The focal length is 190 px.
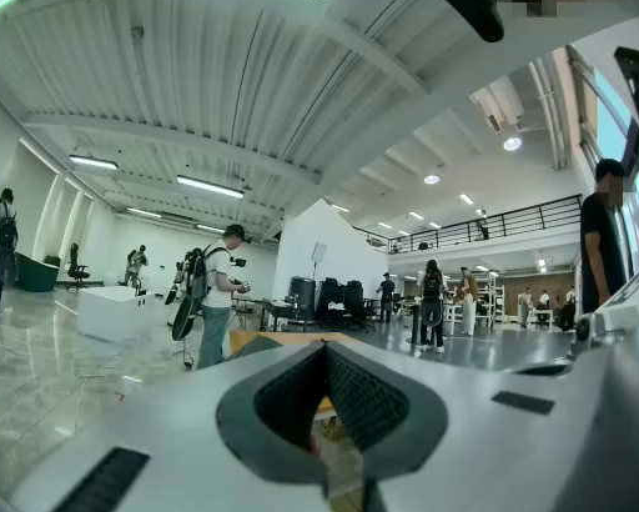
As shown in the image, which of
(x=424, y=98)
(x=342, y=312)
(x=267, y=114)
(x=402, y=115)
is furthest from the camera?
(x=342, y=312)

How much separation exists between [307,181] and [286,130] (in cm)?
88.6

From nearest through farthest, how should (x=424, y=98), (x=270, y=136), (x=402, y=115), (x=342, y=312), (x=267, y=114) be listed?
(x=424, y=98)
(x=402, y=115)
(x=267, y=114)
(x=270, y=136)
(x=342, y=312)

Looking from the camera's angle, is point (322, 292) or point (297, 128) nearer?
point (297, 128)

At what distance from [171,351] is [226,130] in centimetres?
314.4

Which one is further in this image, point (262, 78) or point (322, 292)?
point (322, 292)

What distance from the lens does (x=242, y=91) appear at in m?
1.47

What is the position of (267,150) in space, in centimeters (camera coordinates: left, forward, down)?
(74.6, 241.2, -150.7)

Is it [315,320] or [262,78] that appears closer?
[262,78]

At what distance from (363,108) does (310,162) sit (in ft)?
3.96

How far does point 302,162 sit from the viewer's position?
2.64 meters

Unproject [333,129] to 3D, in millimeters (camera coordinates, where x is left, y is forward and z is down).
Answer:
(-166, 1928, -1483)

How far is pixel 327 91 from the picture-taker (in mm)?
1447

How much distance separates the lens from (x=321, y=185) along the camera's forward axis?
282.9 cm

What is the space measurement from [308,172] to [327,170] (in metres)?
0.33

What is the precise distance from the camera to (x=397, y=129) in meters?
1.51

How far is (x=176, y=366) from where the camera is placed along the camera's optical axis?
1.80 meters

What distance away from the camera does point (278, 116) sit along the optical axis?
1805 mm

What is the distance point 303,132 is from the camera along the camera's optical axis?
6.669 ft

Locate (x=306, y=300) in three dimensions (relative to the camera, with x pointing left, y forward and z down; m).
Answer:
(0.299, 4.233, 1.015)

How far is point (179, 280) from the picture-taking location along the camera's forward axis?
3.14 m

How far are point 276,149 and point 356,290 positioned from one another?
141.85 inches

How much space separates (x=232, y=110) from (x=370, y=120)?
156.8cm
